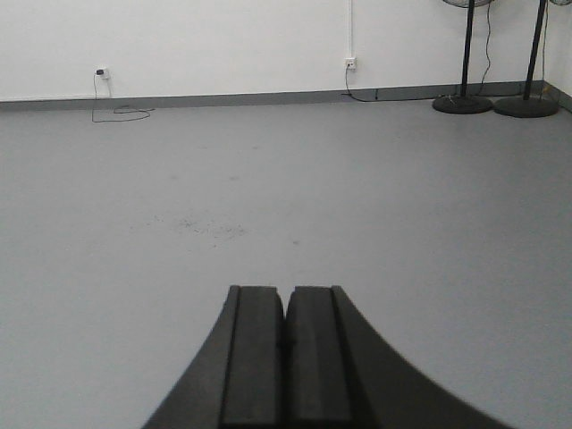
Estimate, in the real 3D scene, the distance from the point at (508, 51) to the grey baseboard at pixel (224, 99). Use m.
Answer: approx 2.11 m
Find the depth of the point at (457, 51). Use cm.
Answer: 315 cm, roughly.
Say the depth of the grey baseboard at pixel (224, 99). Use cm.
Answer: 362 cm, roughly.
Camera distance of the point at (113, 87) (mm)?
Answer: The depth is 3745 mm.
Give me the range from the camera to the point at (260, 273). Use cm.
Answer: 160 cm from the camera.
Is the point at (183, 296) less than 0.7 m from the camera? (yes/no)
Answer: No.
